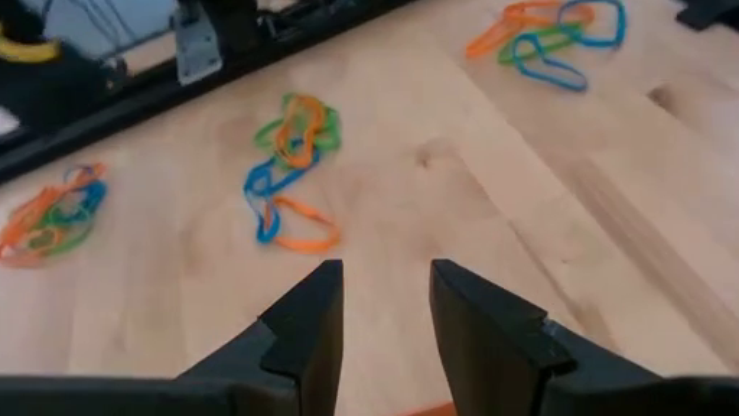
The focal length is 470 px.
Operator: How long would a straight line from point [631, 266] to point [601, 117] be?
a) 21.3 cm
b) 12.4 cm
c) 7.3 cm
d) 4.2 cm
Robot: b
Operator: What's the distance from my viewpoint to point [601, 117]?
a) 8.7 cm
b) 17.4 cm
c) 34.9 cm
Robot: c
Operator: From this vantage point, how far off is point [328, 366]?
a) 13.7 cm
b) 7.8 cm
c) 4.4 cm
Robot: b
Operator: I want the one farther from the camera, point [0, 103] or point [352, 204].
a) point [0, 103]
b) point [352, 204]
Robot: b
